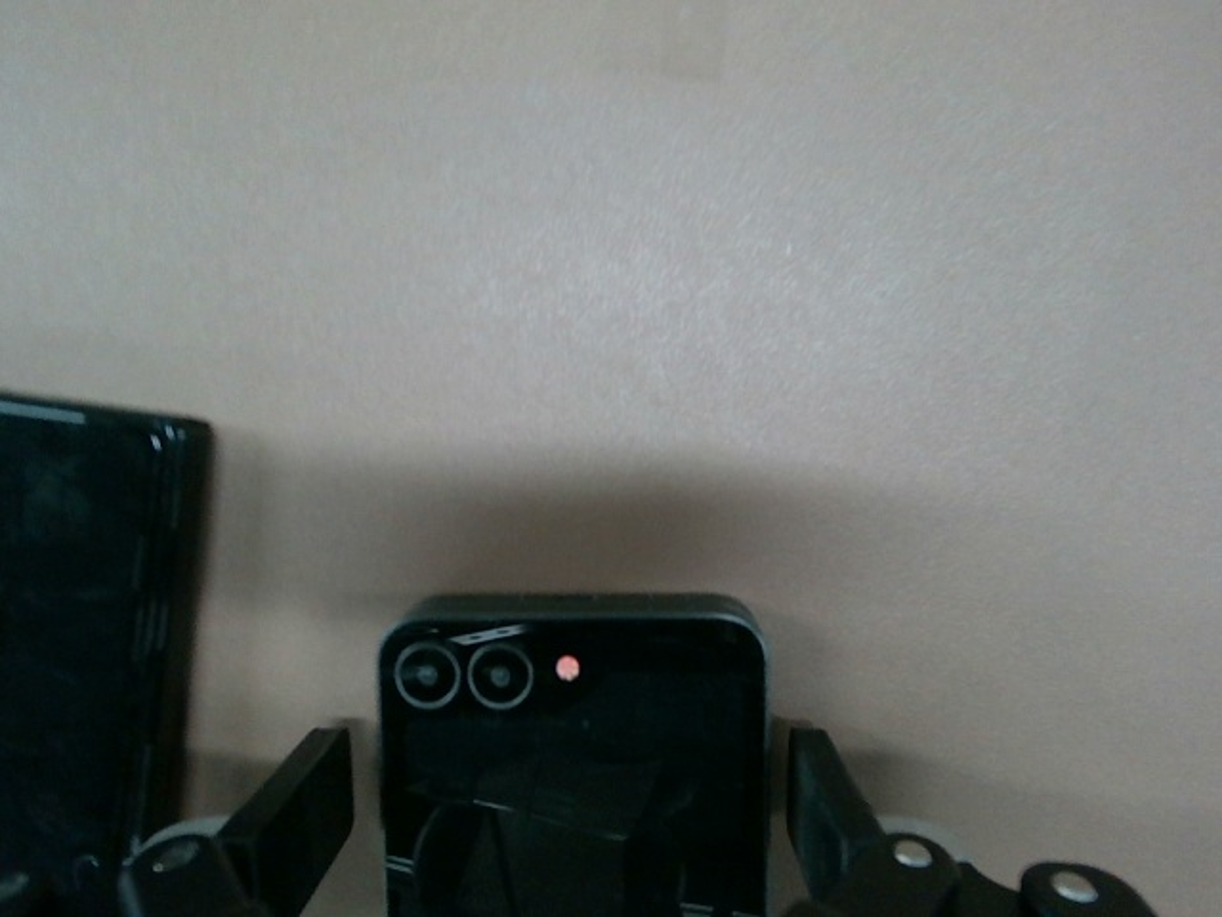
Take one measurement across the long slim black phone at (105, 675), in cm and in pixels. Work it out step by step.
Physical span: about 8.9 cm
Edges: (105, 407), (105, 870)
Apparent span = 870 - 407 = 463 px
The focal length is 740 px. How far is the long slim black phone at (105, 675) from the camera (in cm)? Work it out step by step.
Depth = focal length * physical span / apparent span = 740 * 8.9 / 463 = 14.2 cm
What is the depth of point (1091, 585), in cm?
14.4
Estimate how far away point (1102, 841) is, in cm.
14.7
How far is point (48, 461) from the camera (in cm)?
13.6
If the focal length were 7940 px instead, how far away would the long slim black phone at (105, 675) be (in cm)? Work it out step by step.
Depth = focal length * physical span / apparent span = 7940 * 8.9 / 463 = 152.6 cm
